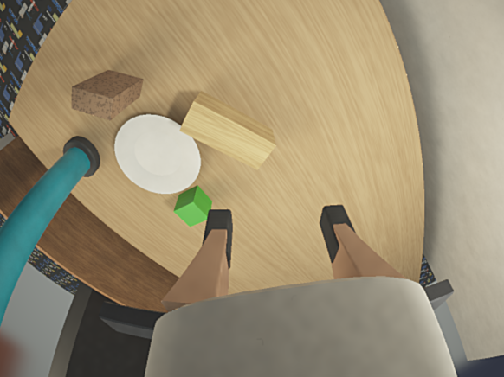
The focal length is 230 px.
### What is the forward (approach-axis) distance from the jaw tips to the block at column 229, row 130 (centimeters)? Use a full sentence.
Projected onto the approach axis, the distance from the fingertips to the block at column 229, row 130 comes to 22.7 cm.

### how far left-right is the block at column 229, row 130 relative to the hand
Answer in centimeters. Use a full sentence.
Centering the tool tip on the block at column 229, row 130 calls for a sideways translation of 3.7 cm to the left.

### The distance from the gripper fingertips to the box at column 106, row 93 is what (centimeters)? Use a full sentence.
Measured at the fingertips, my distance to the box at column 106, row 93 is 26.4 cm.

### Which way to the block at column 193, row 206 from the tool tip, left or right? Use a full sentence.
Compared with the jaws, the block at column 193, row 206 is off to the left.

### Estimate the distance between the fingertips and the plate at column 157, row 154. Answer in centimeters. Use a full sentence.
Measured from the fingertips, the plate is 35.1 cm away.

